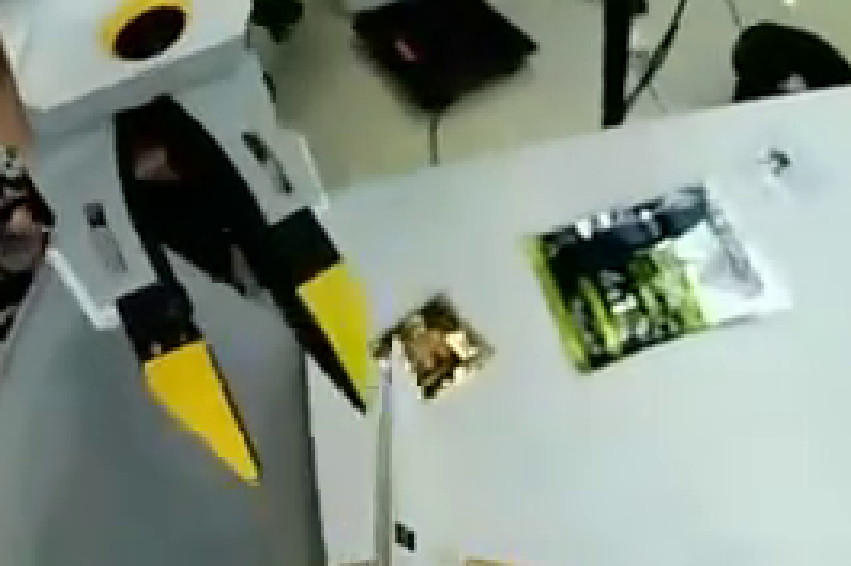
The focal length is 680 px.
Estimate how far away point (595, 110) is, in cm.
161.9
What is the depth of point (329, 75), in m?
1.82
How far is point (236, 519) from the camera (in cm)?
35.3
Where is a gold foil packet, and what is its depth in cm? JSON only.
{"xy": [441, 348], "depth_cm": 43.9}
